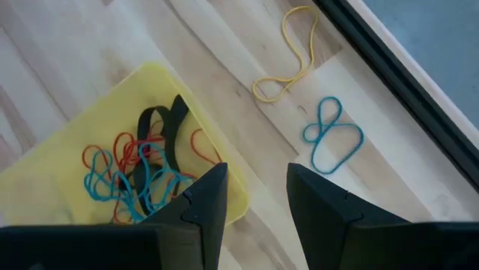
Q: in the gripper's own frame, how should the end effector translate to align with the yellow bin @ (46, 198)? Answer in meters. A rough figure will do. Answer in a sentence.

The alignment correction needed for the yellow bin in the end effector's frame is 0.29 meters left and 0.15 meters down.

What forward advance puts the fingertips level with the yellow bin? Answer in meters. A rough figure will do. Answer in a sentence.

The fingertips would come level with the yellow bin after a forward move of 0.19 meters.

